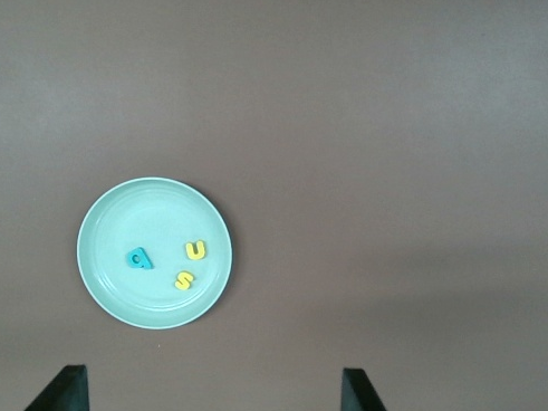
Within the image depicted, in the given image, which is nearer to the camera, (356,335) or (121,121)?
(121,121)

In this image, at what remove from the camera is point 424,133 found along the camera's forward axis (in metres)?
0.567

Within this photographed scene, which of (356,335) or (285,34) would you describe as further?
(356,335)

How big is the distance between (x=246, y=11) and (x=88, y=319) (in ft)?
1.488

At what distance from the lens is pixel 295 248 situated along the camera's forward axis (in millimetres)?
575

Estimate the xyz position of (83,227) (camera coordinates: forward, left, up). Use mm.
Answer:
(529, 241, -27)

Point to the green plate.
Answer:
(128,220)

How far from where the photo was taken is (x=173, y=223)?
1.829ft

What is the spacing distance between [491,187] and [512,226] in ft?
0.200

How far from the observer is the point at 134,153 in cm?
54.9

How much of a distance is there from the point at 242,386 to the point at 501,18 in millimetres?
585

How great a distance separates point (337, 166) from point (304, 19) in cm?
18.7

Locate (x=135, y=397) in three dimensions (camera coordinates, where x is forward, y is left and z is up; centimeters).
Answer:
(58.7, 19.5, -27.0)

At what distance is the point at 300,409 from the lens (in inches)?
23.62

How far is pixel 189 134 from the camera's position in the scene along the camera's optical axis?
551 millimetres

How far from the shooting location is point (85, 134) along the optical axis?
1.782ft

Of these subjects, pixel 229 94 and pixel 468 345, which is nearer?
pixel 229 94

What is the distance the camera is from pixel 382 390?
60.2 cm
